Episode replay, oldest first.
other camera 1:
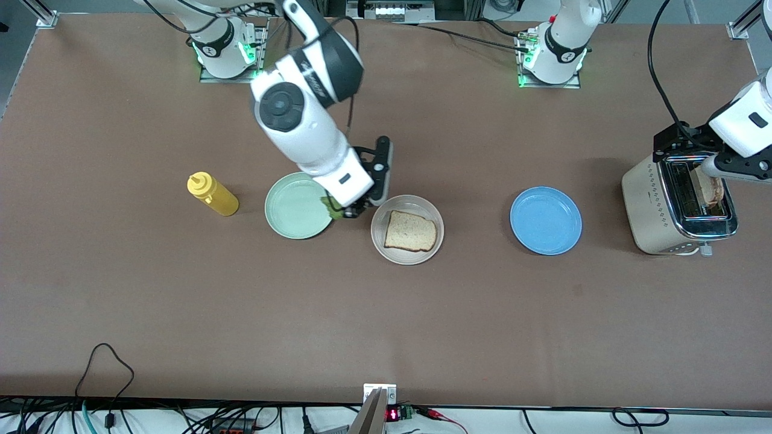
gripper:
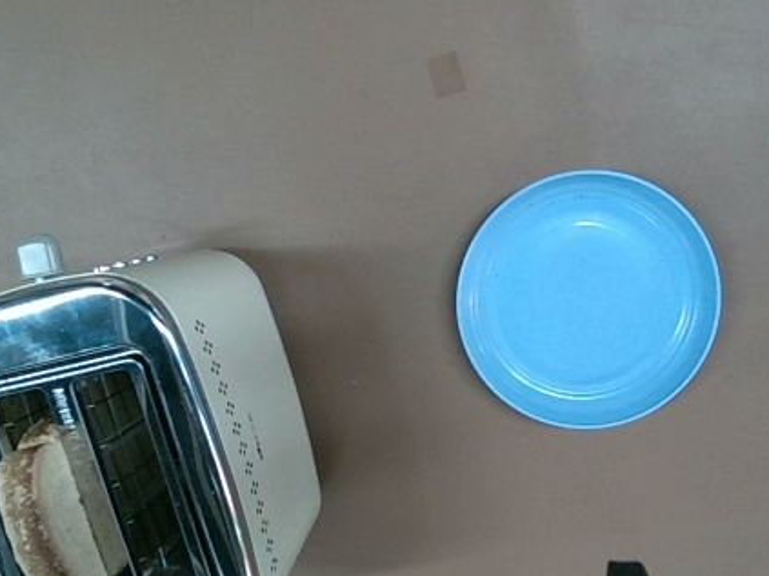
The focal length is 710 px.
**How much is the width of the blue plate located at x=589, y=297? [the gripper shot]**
20.1 centimeters

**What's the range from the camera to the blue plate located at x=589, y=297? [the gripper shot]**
54.9 centimeters

